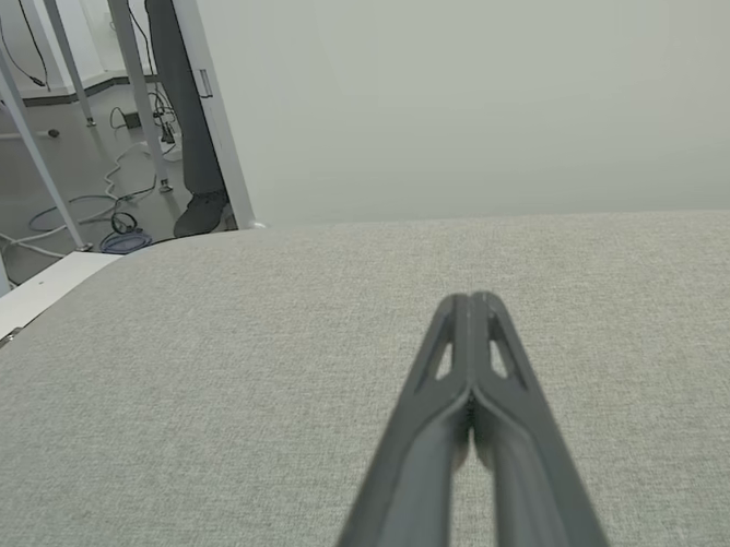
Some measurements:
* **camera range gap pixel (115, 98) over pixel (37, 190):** 0.9 m
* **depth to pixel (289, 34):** 0.7 m
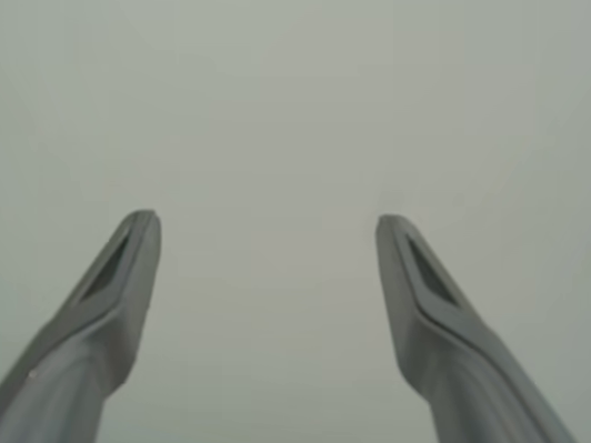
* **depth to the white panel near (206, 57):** 0.5 m
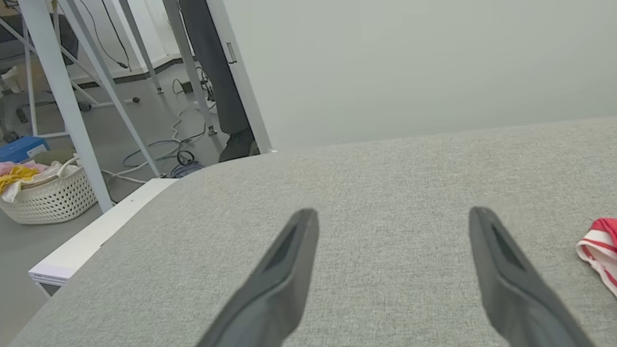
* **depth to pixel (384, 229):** 0.3 m
